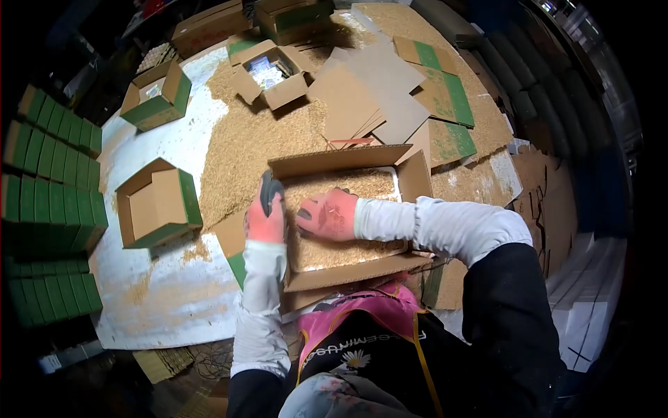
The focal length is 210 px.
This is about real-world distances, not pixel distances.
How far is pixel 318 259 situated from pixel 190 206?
0.451 m

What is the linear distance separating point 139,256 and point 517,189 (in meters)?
1.645

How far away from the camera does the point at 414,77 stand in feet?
1.914

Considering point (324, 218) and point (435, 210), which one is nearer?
point (435, 210)

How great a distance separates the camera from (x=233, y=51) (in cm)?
71.7

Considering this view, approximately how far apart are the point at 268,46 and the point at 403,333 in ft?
2.772

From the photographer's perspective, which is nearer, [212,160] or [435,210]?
[435,210]

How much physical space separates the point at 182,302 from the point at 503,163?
141.6cm

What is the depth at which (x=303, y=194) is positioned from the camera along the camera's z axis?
407mm

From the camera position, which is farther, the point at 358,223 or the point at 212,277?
the point at 212,277

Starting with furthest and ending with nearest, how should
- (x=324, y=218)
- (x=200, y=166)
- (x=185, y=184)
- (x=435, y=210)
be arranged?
(x=200, y=166)
(x=185, y=184)
(x=324, y=218)
(x=435, y=210)

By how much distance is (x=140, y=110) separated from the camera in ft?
1.755

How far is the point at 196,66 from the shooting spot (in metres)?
0.741

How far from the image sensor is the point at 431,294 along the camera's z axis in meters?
1.099

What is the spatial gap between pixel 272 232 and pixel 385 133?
469mm

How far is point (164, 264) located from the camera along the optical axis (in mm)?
598

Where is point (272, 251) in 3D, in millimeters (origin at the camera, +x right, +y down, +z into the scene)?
(-68, 59, 269)

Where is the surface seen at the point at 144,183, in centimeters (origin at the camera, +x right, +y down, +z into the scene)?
(-56.6, -7.1, 49.2)

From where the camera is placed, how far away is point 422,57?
635mm

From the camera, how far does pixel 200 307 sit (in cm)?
57.6

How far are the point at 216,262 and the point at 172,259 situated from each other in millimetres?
197

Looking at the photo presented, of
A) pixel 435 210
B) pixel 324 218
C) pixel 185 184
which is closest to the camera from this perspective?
pixel 435 210

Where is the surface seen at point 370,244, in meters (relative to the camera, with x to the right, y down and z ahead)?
(0.090, 0.076, 0.407)
